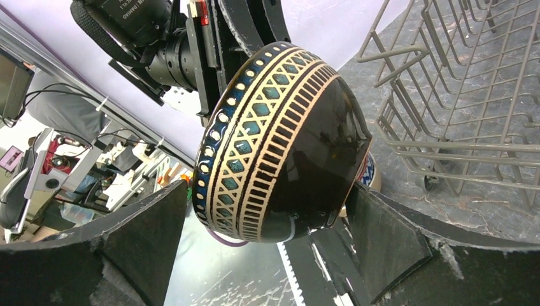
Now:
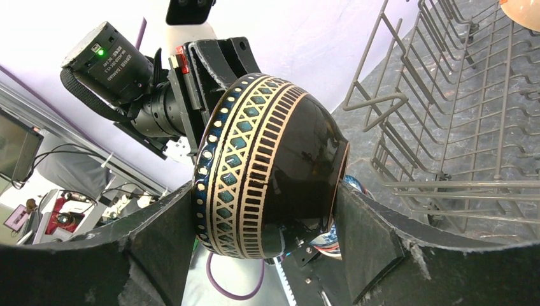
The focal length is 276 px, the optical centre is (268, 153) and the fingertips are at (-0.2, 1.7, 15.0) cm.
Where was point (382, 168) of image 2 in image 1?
[387, 127]
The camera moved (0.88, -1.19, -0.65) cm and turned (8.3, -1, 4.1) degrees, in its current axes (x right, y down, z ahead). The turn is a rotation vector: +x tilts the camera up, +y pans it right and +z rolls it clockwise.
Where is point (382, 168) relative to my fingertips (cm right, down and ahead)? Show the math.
Match in image 1: (387, 127)
Lens distortion: small
Without the rotation = (387, 127) rotated by (-8.3, 1, -4.1) degrees = (391, 158)
Disparity in y = 158 − 168 = -10 px
Pixels from centre = 158 − 153 = 5 px
Depth = (focal length × move down − pixels from centre × move ahead) ÷ disparity = (276 × (-1.19) − 5 × (-0.65)) ÷ (-10) = (-328.44 − (-3.25)) ÷ (-10) = -325.19 ÷ (-10) = 32.5 cm
Right of the camera = (x − centre x) × depth ÷ focal length = (382 − 268) × 32.5 ÷ 276 = 13.4 cm
Down from the camera = (y − centre y) × depth ÷ focal length = (168 − 153) × 32.5 ÷ 276 = 1.8 cm
Offset = (right, down, depth) − fingertips = (13.4, 1.8, 32.5) − (-0.2, 1.7, 15.0) = (13.6, 0.1, 17.5) cm
If I closed now, would that point be between the fingertips? no
